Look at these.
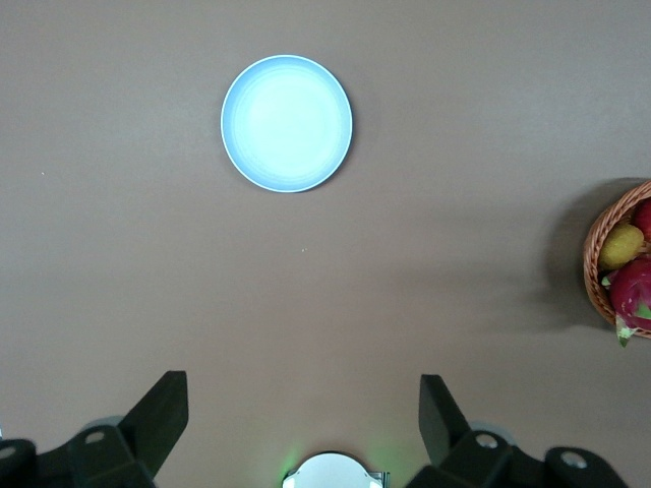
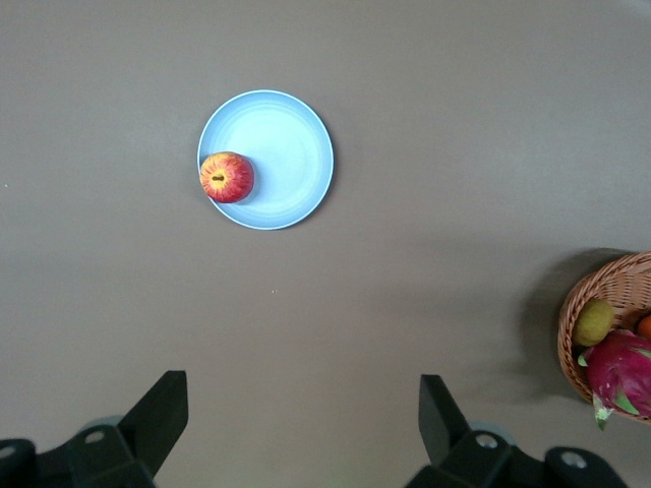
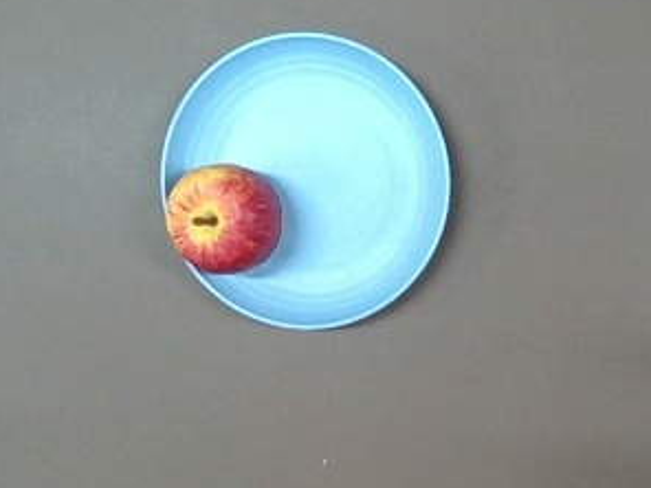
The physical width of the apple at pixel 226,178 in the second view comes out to seven centimetres.
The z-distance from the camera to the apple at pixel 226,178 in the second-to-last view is fifty-four centimetres.
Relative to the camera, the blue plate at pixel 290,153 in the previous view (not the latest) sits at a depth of fifty-eight centimetres.
